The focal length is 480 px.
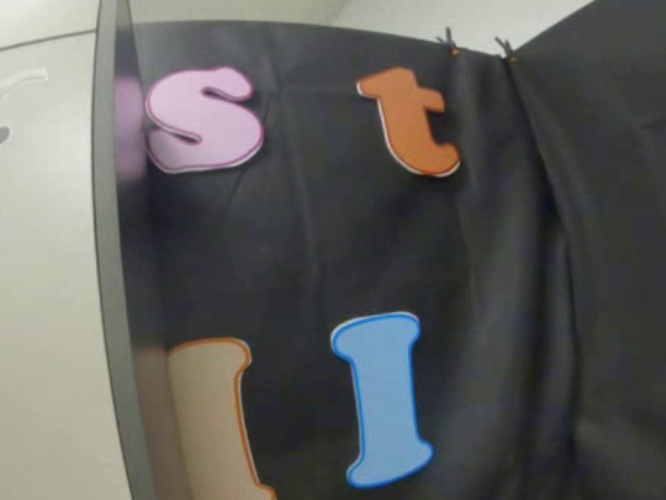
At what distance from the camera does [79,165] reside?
27.3 cm

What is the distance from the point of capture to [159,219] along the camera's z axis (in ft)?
2.01

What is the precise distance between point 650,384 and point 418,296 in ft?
1.30

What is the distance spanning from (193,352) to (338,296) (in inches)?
8.65

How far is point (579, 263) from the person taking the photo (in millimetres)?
712

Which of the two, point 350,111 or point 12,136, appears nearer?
point 12,136

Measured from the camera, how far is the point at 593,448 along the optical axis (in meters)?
0.62

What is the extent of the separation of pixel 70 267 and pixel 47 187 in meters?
0.07

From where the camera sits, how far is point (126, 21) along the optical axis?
0.39m

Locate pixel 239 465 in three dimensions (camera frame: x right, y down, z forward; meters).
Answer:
(-0.120, 0.327, 0.554)

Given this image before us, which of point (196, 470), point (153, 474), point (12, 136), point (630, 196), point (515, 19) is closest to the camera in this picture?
point (153, 474)

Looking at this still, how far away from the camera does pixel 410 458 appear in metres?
0.63

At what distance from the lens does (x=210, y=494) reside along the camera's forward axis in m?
0.53

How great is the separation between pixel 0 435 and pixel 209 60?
71.6 centimetres

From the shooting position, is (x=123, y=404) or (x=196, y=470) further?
(x=196, y=470)

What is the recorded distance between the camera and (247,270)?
0.63 metres

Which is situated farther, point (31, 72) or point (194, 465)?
point (194, 465)

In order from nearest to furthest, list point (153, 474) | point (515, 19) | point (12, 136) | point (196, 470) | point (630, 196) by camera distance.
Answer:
point (153, 474), point (12, 136), point (196, 470), point (630, 196), point (515, 19)

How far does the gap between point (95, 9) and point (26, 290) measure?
28.7 centimetres

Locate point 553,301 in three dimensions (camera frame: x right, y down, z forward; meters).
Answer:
(0.365, 0.079, 0.709)

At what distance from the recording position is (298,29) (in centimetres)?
79.9

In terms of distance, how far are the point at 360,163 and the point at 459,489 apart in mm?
593

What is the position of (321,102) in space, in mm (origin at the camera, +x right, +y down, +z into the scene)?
(-12, -275, 734)
